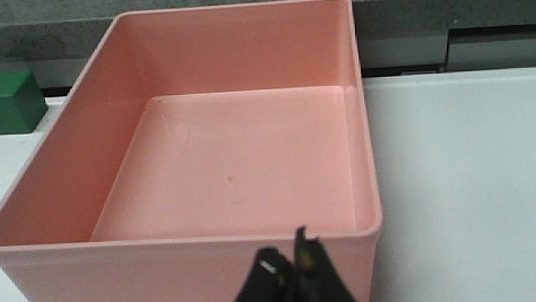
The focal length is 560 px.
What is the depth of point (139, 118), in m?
0.589
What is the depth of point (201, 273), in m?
0.337
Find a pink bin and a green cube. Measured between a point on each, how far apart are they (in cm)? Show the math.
Pink bin: pixel (208, 135), depth ≈ 55.8 cm
Green cube: pixel (9, 103), depth ≈ 57.4 cm
Offset in the image plane ≈ 20.8 cm
Depth offset = 57.4 - 55.8 = 1.6 cm
Straight-line distance = √(offset in the image plane² + depth offset²) = √(20.8² + 1.6²) = 20.9 cm
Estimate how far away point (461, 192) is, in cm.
46.9
